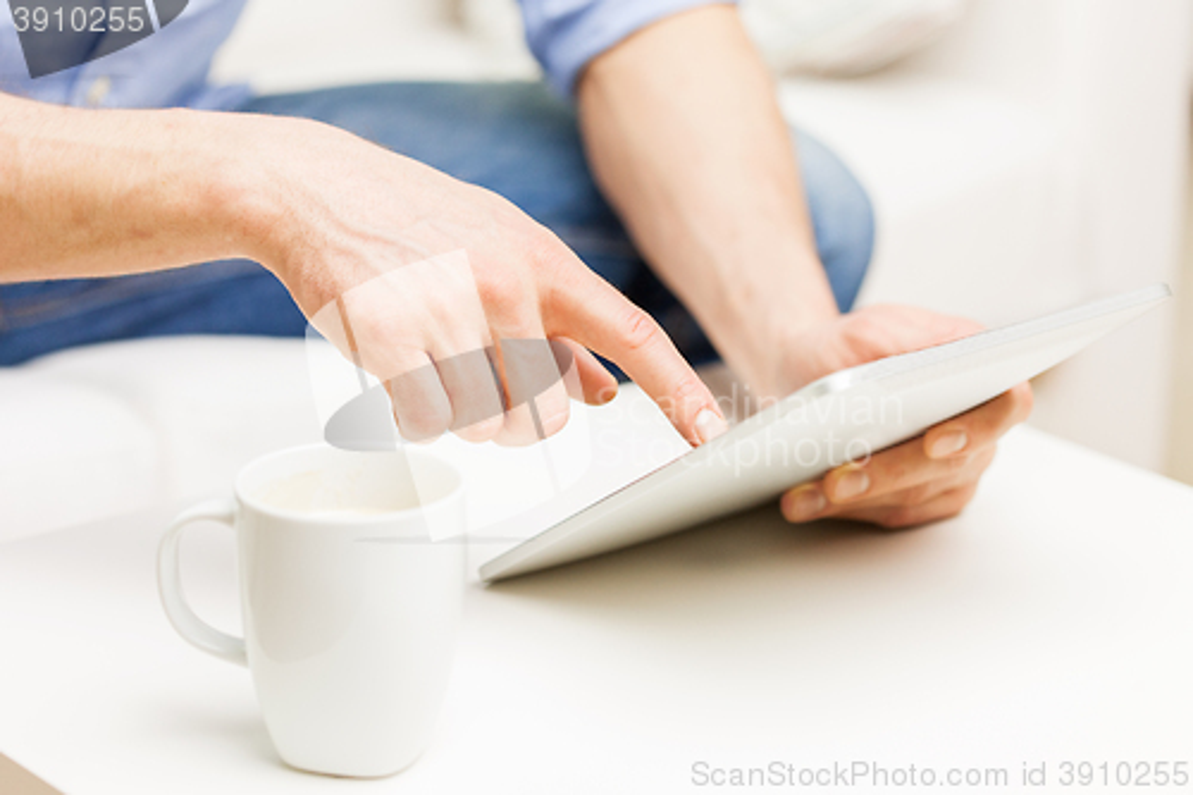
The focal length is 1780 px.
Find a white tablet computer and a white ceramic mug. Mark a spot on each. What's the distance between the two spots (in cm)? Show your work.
White tablet computer: at (824, 433), depth: about 59.1 cm
White ceramic mug: at (340, 600), depth: about 51.6 cm
Gap across the image: about 15.7 cm
Depth gap = 59.1 - 51.6 = 7.5 cm
Straight-line distance = sqrt(gap across the image^2 + depth gap^2) = sqrt(15.7^2 + 7.5^2) = 17.4 cm
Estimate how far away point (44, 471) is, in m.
0.805
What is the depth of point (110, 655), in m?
0.608
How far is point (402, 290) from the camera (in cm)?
53.6
